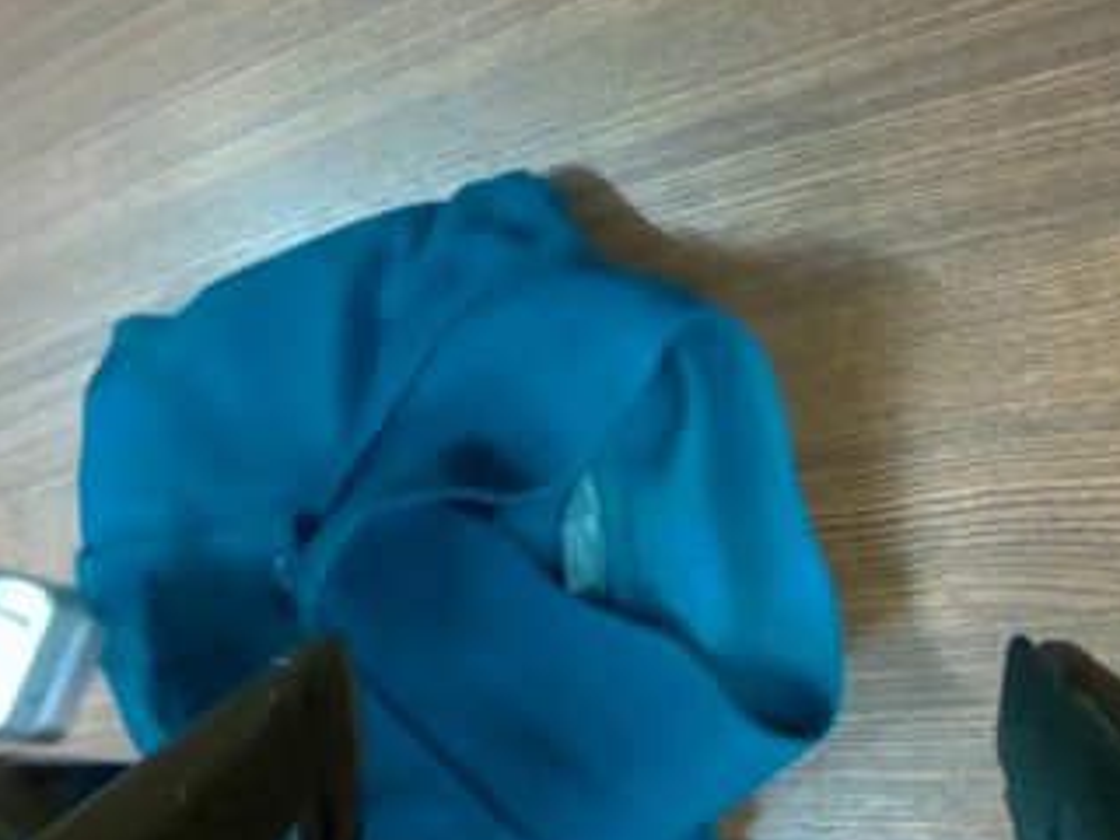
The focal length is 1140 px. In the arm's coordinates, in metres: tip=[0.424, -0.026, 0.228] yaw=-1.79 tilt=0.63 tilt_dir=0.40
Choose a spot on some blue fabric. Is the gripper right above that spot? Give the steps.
Blue fabric: at (432, 379)
Going straight down, the gripper lands at: (1046, 455)
Gap right in the picture ≈ -0.167 m
Gap up in the picture ≈ 0.019 m
Picture right, in the arm's axes = (cos(yaw), sin(yaw)) = (cos(-1.79), sin(-1.79)) = (-0.217, -0.976)
Picture up, in the arm's axes = (-sin(yaw), cos(yaw)) = (0.976, -0.217)
Move = gap right × picture right + gap up × picture up = -0.167 × (-0.217, -0.976) + 0.019 × (0.976, -0.217) = (0.055, 0.159) m
New position = tip + move = (0.424, -0.026) + (0.055, 0.159) = (0.479, 0.133) m
Length of the move = √(0.055² + 0.159²) = 0.168 m
Lined up (within 0.02 m)? 0.168 ≥ 0.02, so no
